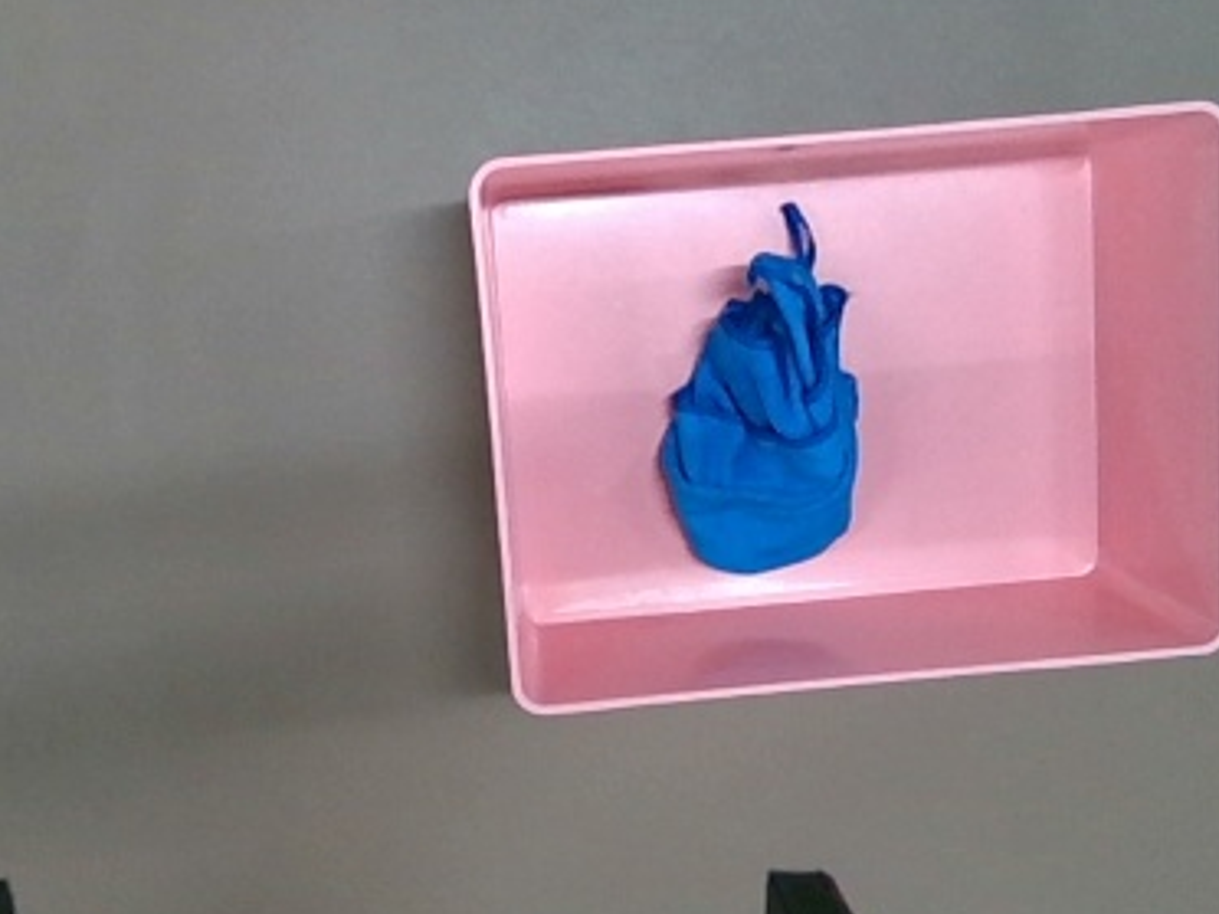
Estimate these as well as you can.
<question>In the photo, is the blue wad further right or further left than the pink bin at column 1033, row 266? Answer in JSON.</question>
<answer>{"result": "left"}</answer>
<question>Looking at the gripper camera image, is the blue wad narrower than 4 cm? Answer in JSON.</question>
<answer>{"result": false}</answer>
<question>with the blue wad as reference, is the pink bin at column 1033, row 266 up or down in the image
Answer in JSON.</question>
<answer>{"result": "up"}</answer>
